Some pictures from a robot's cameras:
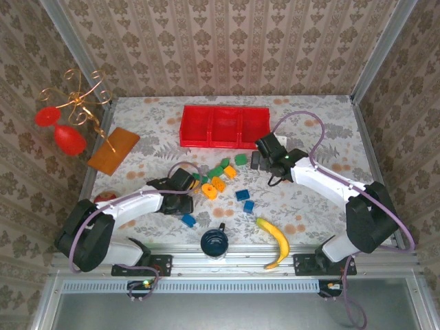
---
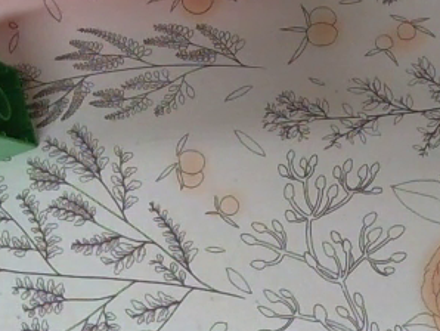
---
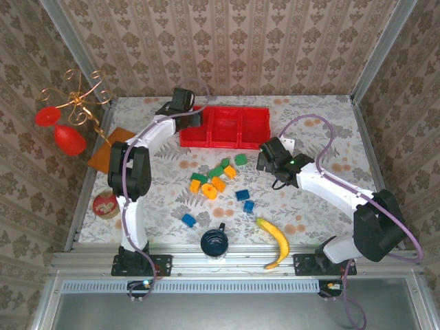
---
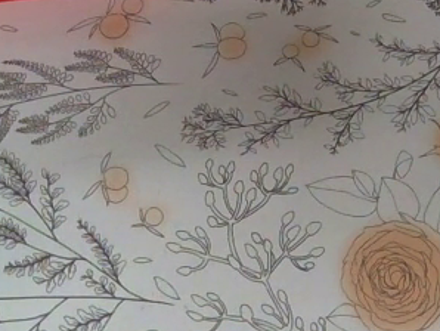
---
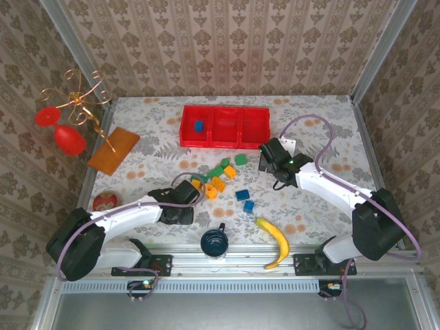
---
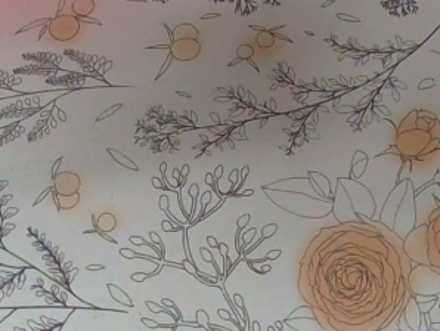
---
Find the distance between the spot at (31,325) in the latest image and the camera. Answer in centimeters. Approx. 20.8 centimeters.
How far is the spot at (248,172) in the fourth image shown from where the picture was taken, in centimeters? Approx. 21.4 centimeters.
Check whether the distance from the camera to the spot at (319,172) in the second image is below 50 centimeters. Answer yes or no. Yes.
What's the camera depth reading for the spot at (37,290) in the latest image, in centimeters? Approx. 20.9 centimeters.
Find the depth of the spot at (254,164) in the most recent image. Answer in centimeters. Approx. 21.1 centimeters.
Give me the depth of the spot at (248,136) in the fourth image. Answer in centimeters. Approx. 21.6 centimeters.
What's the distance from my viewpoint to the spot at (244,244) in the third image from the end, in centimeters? Approx. 21.0 centimeters.
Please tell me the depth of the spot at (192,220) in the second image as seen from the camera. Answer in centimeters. Approx. 20.6 centimeters.
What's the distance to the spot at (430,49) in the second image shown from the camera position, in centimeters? Approx. 20.0 centimeters.
